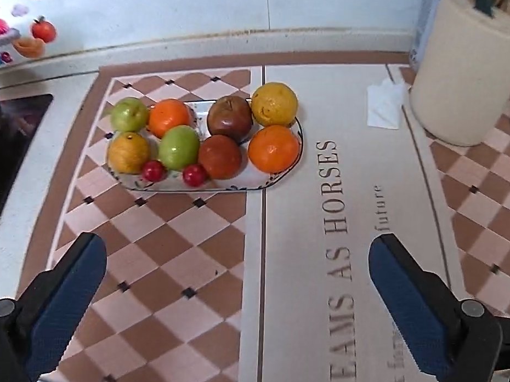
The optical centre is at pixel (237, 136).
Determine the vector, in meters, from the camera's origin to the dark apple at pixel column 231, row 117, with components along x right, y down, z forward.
(-0.007, -0.032, 0.440)

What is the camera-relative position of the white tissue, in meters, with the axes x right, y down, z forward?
(0.228, -0.067, 0.480)

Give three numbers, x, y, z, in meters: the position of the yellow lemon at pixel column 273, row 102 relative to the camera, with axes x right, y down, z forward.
(0.046, -0.050, 0.427)

